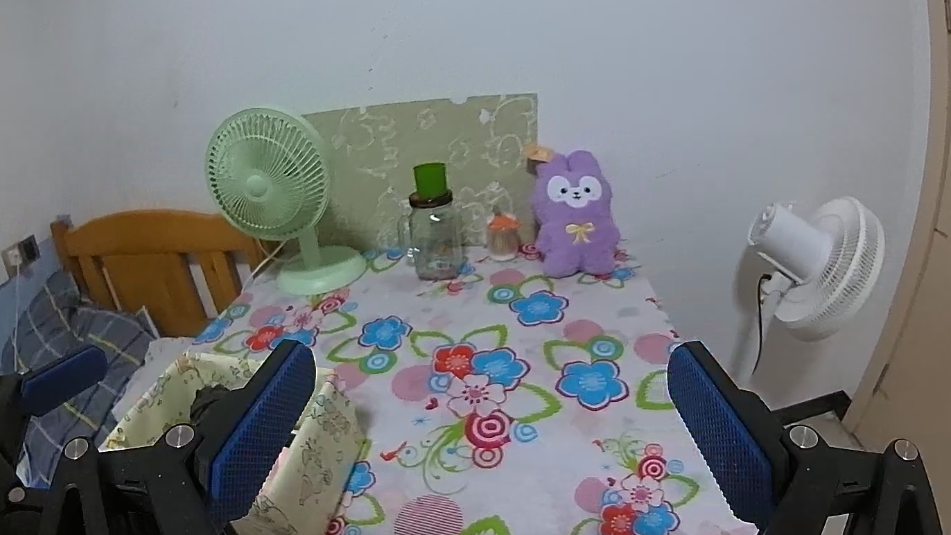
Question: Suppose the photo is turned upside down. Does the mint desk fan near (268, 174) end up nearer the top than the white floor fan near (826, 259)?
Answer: no

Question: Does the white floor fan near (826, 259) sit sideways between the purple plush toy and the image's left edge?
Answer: no

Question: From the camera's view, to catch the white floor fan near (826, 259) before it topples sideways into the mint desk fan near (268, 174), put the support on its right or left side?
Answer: left

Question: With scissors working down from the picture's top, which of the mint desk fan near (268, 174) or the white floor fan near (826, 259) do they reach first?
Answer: the mint desk fan

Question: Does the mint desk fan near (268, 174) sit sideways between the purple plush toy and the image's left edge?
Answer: yes

